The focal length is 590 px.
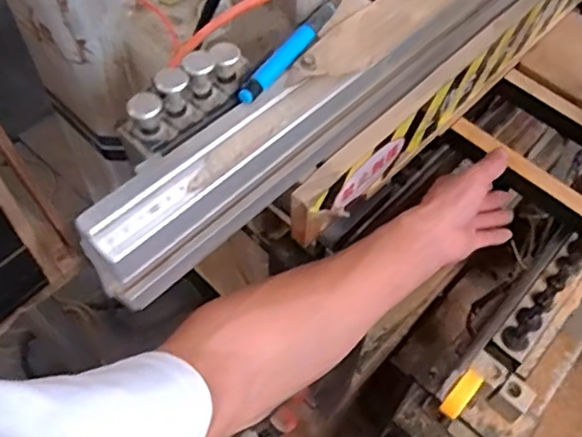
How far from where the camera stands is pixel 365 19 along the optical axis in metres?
0.42

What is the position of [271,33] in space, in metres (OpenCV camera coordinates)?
(-0.016, -0.147, 0.457)

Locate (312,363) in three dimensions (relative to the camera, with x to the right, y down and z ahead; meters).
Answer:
(0.017, 0.106, 0.441)

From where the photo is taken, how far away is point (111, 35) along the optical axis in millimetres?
1000

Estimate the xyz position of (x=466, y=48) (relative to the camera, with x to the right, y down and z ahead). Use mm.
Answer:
(185, -179, 596)

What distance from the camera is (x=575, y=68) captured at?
0.77m

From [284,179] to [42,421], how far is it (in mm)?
218

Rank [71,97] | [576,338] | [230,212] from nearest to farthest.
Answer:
1. [230,212]
2. [71,97]
3. [576,338]

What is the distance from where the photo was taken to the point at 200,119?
365 mm

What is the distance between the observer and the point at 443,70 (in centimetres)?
57.1

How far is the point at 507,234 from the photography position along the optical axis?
24.67 inches

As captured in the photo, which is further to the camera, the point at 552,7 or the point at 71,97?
the point at 71,97

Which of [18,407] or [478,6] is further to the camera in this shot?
[478,6]

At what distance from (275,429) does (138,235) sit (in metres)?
0.82

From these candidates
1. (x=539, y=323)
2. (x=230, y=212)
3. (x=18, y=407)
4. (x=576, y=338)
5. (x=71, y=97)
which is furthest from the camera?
(x=576, y=338)

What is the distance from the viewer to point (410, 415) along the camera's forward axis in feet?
2.59

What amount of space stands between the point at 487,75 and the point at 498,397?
0.36 meters

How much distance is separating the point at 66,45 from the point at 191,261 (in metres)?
0.77

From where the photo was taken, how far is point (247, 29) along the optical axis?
17.85 inches

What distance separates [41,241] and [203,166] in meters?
0.60

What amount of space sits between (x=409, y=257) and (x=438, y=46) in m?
0.19

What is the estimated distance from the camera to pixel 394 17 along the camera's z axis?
1.386ft

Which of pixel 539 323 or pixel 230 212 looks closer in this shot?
pixel 230 212
